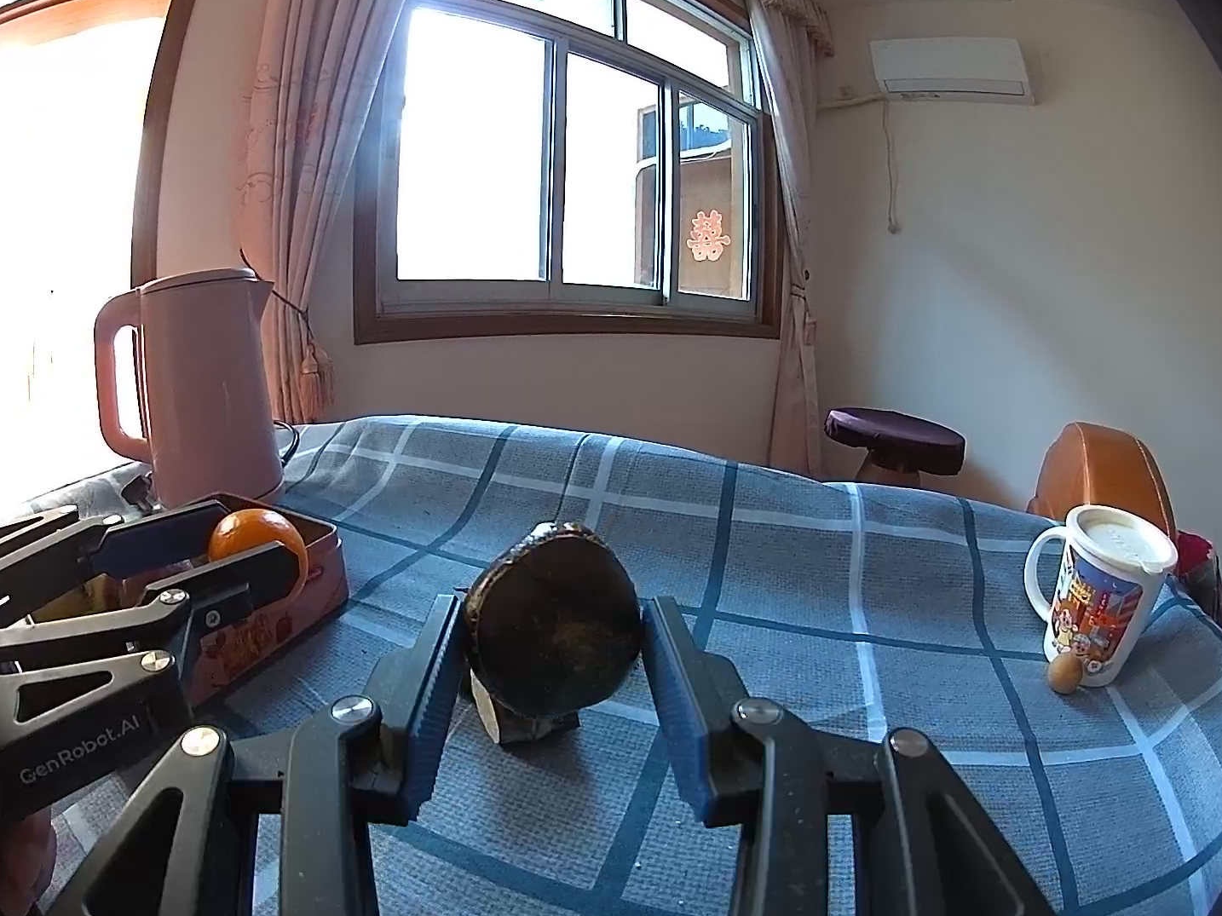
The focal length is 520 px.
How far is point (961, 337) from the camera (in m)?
1.71
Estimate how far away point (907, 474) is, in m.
1.66
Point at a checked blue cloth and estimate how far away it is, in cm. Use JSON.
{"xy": [556, 866], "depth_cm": 14.9}
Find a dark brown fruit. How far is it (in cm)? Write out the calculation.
Location: (551, 616)
Edges: (482, 683), (624, 571)
Apparent size = sqrt((624 - 482)^2 + (683 - 571)^2) = 181 px
Real size: about 4.1 cm
Depth = focal length * real size / apparent size = 520 * 4.1 / 181 = 11.8 cm
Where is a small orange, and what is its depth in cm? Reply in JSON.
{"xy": [248, 527], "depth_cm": 15.3}
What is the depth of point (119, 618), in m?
0.09
